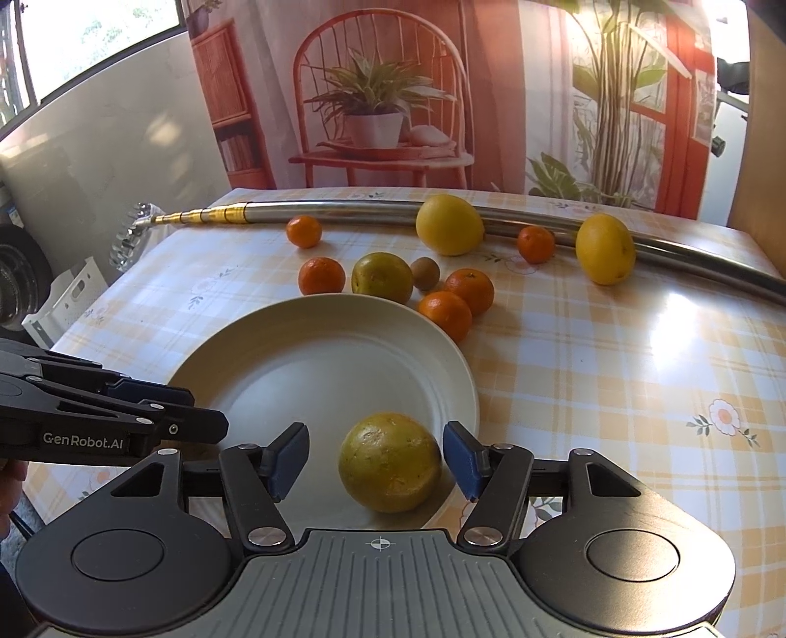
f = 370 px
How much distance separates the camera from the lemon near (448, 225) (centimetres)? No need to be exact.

Around 30 cm.

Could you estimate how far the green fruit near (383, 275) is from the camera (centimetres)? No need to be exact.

Estimated at 25 cm.

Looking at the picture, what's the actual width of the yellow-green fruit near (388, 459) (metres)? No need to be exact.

That'd be about 0.05 m.

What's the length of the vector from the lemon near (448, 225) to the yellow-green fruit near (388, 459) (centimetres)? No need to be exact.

I'd say 22 cm.

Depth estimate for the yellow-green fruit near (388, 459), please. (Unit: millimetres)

Looks like 144 mm.

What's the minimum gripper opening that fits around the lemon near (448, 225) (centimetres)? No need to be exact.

Around 6 cm, I'd say.

